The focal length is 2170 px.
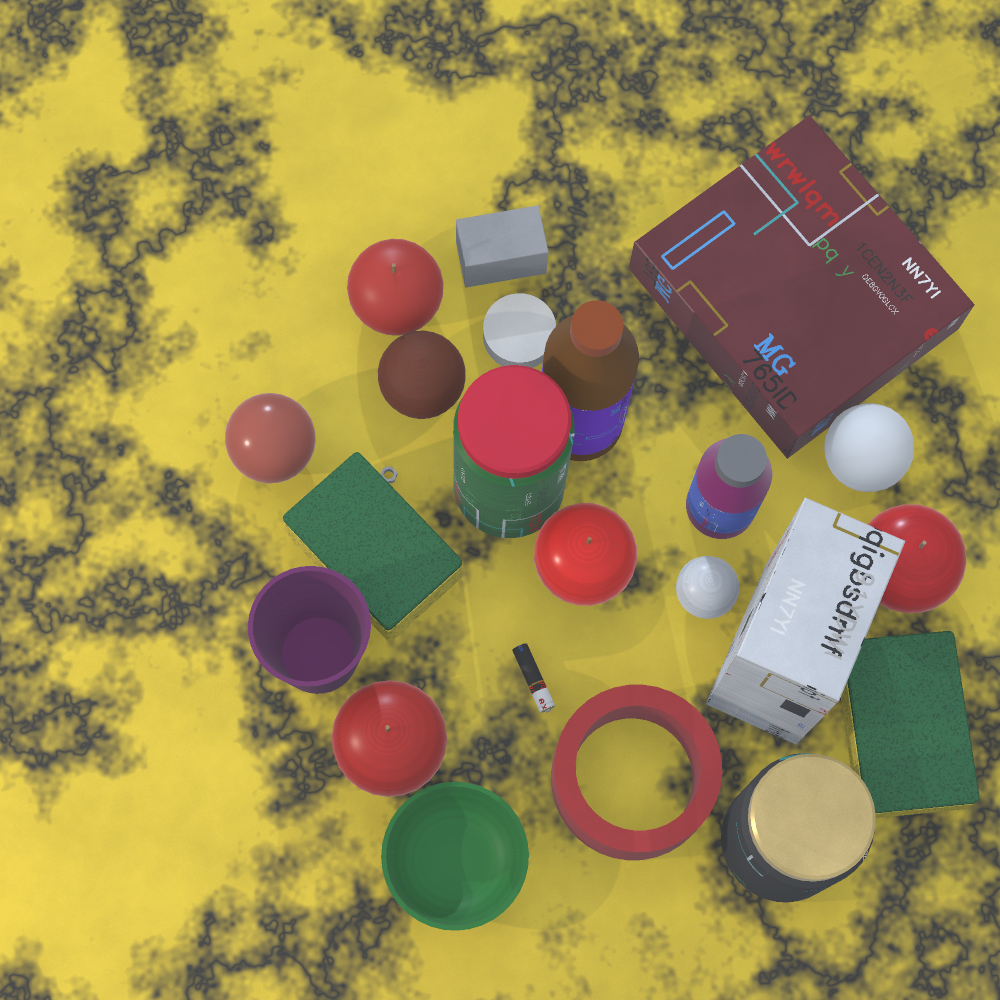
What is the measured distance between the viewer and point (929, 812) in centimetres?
135.7

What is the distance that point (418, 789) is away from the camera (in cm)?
135.8

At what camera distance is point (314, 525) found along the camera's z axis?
1.360 meters

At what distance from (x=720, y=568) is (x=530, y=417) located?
0.585ft

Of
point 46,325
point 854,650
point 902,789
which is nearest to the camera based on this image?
point 854,650

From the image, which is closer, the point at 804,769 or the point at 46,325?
the point at 804,769

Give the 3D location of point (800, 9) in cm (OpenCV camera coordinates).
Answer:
(20.8, -34.0, 150.4)

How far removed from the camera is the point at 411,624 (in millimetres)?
1386

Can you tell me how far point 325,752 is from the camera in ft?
4.473

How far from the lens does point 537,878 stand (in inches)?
52.96

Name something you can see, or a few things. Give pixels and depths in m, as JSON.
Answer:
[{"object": "ball", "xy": [270, 438], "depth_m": 1.358}, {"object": "cup", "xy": [310, 628], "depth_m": 1.380}]

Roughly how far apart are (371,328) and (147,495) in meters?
0.181

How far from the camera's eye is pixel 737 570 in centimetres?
139.9

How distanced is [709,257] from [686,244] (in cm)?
1.7

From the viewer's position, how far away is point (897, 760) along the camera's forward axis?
133.3cm

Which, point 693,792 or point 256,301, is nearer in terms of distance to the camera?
point 693,792

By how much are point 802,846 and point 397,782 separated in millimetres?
247

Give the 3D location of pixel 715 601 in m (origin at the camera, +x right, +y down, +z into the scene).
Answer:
(0.135, 0.063, 1.357)
